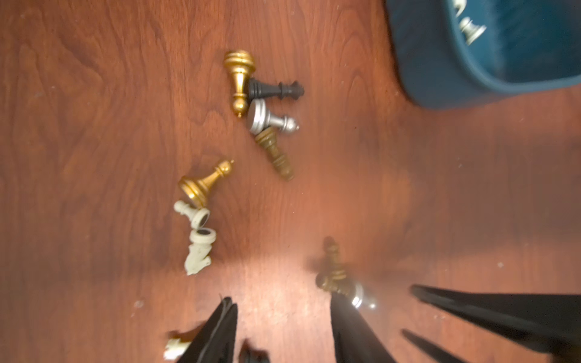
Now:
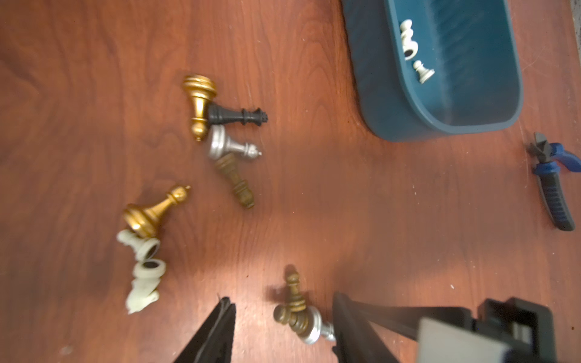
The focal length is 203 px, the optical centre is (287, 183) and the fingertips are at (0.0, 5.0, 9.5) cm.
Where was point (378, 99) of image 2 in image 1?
[421, 63]
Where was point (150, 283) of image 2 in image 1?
[204, 248]
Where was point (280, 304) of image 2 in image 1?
[321, 273]
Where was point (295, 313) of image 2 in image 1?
[336, 281]
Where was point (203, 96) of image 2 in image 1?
[243, 71]
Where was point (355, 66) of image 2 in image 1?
[394, 30]
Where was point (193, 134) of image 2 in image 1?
[234, 110]
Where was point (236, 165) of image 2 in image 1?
[276, 139]
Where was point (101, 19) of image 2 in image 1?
[148, 5]
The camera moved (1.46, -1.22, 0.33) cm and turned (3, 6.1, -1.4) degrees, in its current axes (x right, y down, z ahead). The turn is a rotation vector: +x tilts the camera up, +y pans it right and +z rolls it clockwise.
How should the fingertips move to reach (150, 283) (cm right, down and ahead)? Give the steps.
In image 1: (204, 248)
Lens distortion: small
Corrected for the turn = (204, 248) rotated by (-3, -6.1, 1.4) degrees = (174, 261)
Disparity in x = 174 - 150 = 24 px
Pixels from centre = 174 - 287 = -113 px
Depth = (focal length * move right - pixels from centre * move ahead) / disparity = (203 * 1.46 - (-113) * 0.33) / 24 = (296.38 - (-37.29)) / 24 = 333.67 / 24 = 13.9 cm
Right of the camera ~ -9.4 cm
Down from the camera ~ 6.4 cm
From the fingertips = (right, down, depth) - fingertips = (-9.4, 6.4, 13.9) - (0.0, 5.0, 9.5) = (-9.4, 1.4, 4.4) cm
Between the fingers? no
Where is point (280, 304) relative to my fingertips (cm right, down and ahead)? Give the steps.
In image 1: (321, 273)
Lens distortion: small, but non-square pixels can throw off triangulation
Depth ~ 17.1 cm
Right of the camera ~ -0.6 cm
Down from the camera ~ 9.6 cm
From the fingertips = (right, down, depth) - fingertips = (-0.6, 9.6, 17.1) - (0.0, 5.0, 9.5) = (-0.6, 4.6, 7.6) cm
Between the fingers? no
